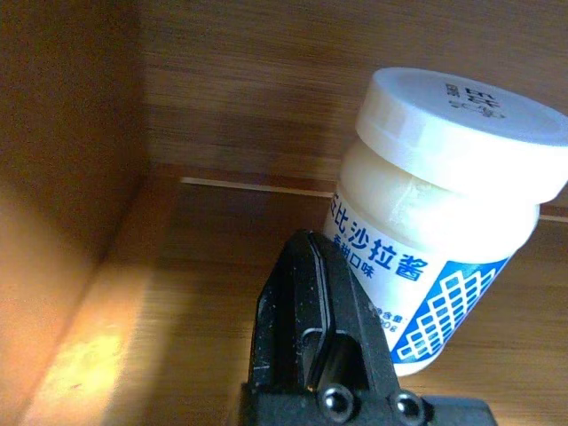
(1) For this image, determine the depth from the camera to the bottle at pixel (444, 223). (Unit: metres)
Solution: Around 0.086 metres.
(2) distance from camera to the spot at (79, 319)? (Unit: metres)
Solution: Somewhere near 0.146 metres.
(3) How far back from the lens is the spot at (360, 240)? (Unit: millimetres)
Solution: That's 99 millimetres.
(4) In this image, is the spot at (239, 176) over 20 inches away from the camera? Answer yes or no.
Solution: No.
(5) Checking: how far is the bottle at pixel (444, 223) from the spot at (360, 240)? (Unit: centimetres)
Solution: Around 2.3 centimetres.
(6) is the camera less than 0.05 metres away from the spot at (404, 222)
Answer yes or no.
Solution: No.
